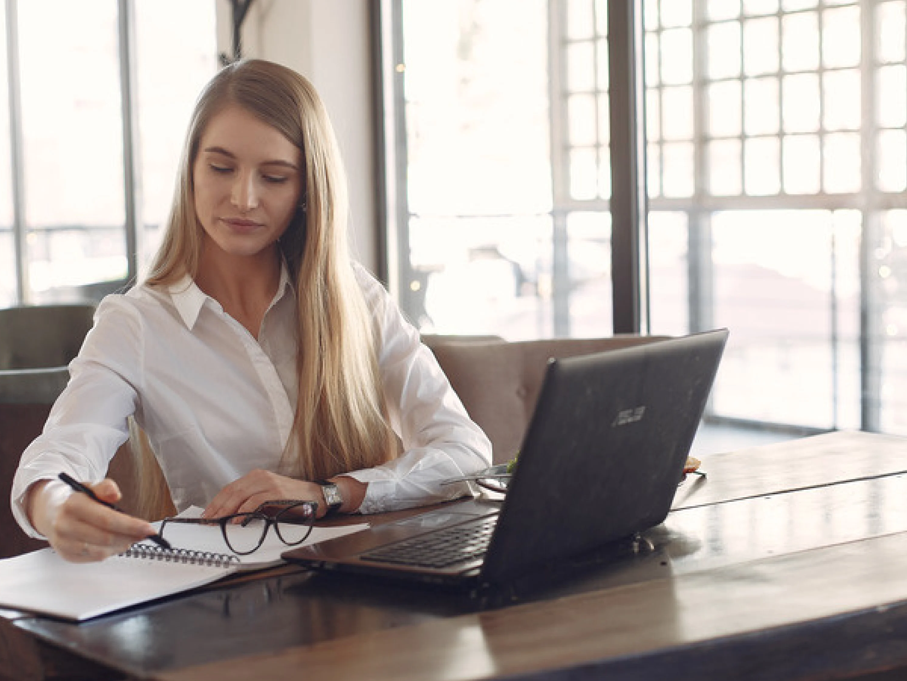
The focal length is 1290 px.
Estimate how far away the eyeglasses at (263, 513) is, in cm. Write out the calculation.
Endpoints: (149, 538), (317, 510)
Physical span ≈ 19.9 cm
Apparent span = sqrt((317 - 149)^2 + (538 - 510)^2) = 170 px
Depth = focal length * physical span / apparent span = 1290 * 19.9 / 170 = 151.0 cm
